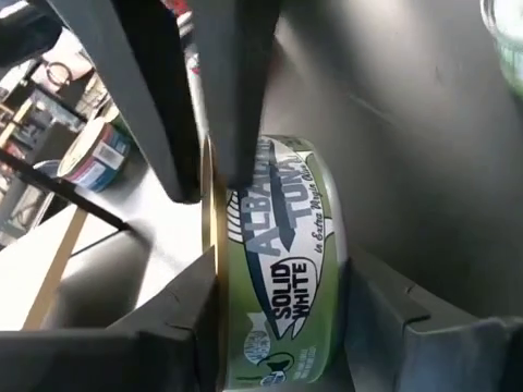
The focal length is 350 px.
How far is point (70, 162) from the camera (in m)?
0.422
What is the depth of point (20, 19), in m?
0.137
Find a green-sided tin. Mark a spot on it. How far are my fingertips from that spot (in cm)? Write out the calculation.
Where the fingertips would meet: at (279, 261), depth ≈ 11.0 cm
Green-sided tin: at (283, 252), depth ≈ 8.2 cm
Forward = object depth − fingertip depth = 8.2 − 11.0 = -2.8 cm
Right of the fingertips ≈ -0.2 cm
Down from the fingertips ≈ -0.7 cm
Straight-line distance = √(forward² + right² + down²) = √((-2.8)² + (-0.2)² + (-0.7)²) = 2.9 cm
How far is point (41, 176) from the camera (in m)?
0.284
